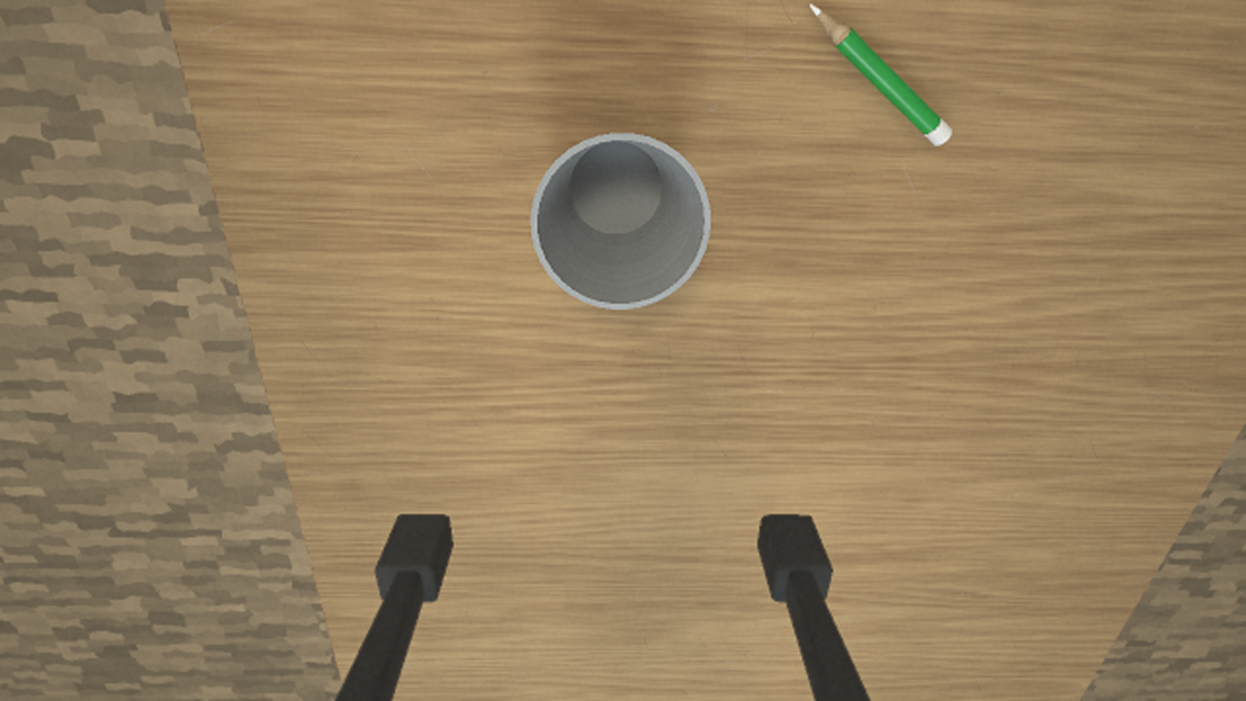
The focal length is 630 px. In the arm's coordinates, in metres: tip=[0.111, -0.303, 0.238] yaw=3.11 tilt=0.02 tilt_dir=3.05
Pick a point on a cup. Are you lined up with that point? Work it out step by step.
Cup: at (620, 221)
Where the gripper would land: (597, 208)
Gap right in the image ≈ 0.013 m
Gap up in the image ≈ -0.007 m
Image right, in the arm's axes = (cos(yaw), sin(yaw)) = (cos(3.11), sin(3.11)) = (-1.000, 0.032)
Image up, in the arm's axes = (-sin(yaw), cos(yaw)) = (-0.032, -1.000)
Move = gap right × image right + gap up × image up = 0.013 × (-1.000, 0.032) + (-0.007) × (-0.032, -1.000) = (-0.013, 0.007) m
New position = tip + move = (0.111, -0.303) + (-0.013, 0.007) = (0.098, -0.296) m
Length of the move = √((-0.013)² + 0.007²) = 0.015 m
Lined up (within 0.02 m)? 0.015 < 0.02, so yes
